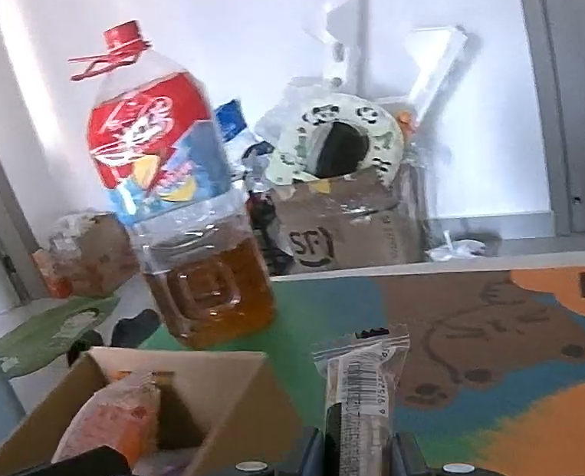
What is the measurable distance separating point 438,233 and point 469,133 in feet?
1.30

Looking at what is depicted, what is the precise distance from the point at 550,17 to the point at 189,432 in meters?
1.71

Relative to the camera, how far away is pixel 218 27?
2.04 metres

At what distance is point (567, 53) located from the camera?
161.6cm

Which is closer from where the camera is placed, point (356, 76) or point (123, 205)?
point (123, 205)

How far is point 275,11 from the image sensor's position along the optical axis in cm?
193.0

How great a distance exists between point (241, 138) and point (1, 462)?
1947 millimetres

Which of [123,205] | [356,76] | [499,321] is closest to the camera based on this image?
[499,321]

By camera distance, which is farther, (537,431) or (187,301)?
(187,301)

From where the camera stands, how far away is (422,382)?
15.80 inches

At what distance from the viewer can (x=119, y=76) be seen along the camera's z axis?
0.45 meters

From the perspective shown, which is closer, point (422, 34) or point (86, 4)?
point (422, 34)

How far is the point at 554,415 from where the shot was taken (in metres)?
0.33

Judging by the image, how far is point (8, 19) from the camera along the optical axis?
7.879 ft

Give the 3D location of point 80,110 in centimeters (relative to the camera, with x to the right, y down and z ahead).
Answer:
(-98.2, -60.0, 248.9)

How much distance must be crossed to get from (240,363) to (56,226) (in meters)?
2.69

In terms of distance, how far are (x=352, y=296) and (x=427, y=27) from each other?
1.48 metres

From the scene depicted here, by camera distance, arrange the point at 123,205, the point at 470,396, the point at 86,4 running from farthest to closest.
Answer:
the point at 86,4 > the point at 123,205 > the point at 470,396

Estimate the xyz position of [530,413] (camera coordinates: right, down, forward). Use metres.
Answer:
(0.155, 0.113, 0.339)

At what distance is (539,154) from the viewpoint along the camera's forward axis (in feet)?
5.94

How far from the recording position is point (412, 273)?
544mm

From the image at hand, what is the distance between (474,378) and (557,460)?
100 millimetres

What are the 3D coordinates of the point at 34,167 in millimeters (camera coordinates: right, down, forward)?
(-1324, -384, 2724)
